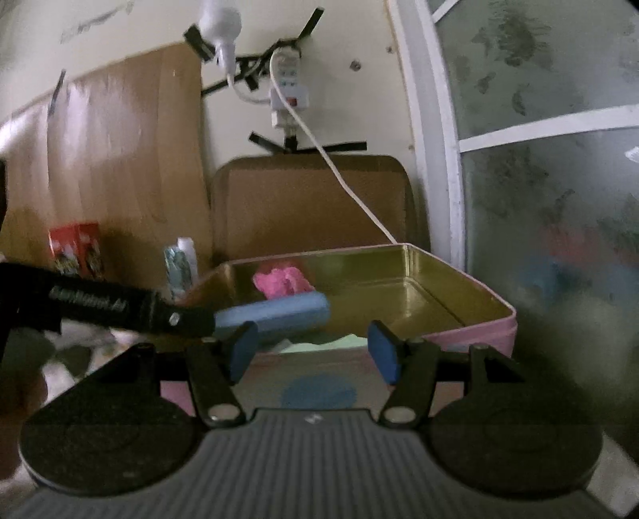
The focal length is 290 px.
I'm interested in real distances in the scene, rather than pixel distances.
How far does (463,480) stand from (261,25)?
0.674 m

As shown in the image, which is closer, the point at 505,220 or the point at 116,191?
the point at 505,220

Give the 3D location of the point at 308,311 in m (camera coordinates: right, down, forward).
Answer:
(-0.004, 0.061, 0.339)

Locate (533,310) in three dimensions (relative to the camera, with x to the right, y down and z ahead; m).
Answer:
(0.307, 0.072, 0.325)

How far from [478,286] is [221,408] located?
0.252m

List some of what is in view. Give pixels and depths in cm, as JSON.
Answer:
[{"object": "black bar", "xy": [107, 304], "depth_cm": 10.5}, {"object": "red carton", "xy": [76, 246], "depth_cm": 40.4}]

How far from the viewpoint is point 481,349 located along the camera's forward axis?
0.267 ft

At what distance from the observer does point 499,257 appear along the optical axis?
40.0cm

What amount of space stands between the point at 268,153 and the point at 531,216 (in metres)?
0.438

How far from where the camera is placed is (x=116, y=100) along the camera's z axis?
1.479 feet

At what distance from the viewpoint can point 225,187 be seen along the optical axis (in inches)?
19.65

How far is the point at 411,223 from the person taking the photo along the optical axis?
0.492 meters

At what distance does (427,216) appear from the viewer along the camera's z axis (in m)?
0.522

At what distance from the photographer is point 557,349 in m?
0.274

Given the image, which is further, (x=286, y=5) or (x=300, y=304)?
(x=286, y=5)

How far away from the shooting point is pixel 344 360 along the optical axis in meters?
0.168

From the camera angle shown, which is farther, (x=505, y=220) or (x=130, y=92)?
(x=130, y=92)

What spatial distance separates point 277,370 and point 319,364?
0.083 feet
